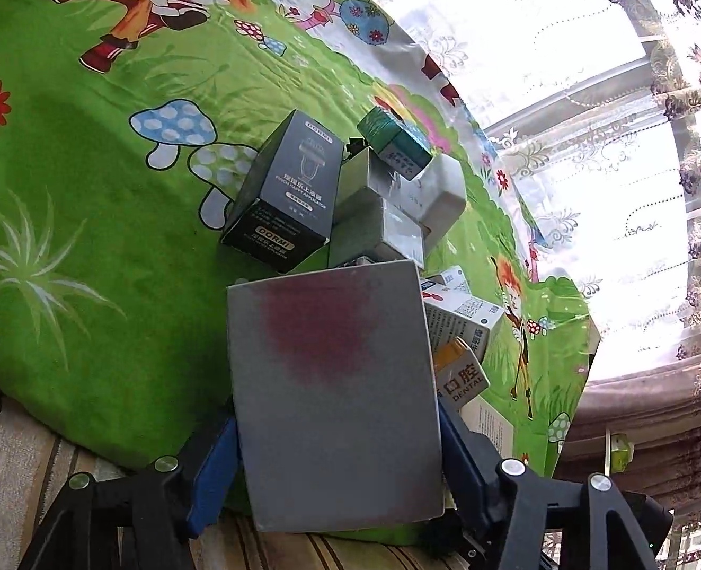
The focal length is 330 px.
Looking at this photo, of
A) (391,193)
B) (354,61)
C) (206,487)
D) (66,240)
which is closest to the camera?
(206,487)

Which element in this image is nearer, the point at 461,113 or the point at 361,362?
the point at 361,362

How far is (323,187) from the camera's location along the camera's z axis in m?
0.156

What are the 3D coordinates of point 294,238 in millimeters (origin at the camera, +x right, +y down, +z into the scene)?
(-25, -21, 144)

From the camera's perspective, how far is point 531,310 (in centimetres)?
54.2

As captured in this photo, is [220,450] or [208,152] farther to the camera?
[208,152]

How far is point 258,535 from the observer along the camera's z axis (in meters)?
0.109

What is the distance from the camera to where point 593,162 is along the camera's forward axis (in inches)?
20.87

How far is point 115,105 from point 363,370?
18.4cm

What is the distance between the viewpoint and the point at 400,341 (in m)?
0.097

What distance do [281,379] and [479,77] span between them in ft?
2.169

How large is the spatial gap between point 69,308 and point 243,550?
120mm

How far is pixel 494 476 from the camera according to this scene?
6.8 centimetres

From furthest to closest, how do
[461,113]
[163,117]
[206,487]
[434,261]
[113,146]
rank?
[461,113] > [434,261] > [163,117] > [113,146] > [206,487]

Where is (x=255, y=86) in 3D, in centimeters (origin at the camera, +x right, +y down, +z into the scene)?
(-7.1, -15.6, 21.2)

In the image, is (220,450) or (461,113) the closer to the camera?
(220,450)

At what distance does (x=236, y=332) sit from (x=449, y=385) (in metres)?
0.107

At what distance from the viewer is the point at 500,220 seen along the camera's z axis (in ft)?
1.811

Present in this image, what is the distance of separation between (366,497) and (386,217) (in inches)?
5.52

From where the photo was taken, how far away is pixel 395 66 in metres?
0.449

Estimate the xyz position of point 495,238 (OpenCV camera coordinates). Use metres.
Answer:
(0.245, -0.082, 0.511)

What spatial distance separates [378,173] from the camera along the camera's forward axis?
206 mm

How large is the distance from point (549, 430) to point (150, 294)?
567 mm
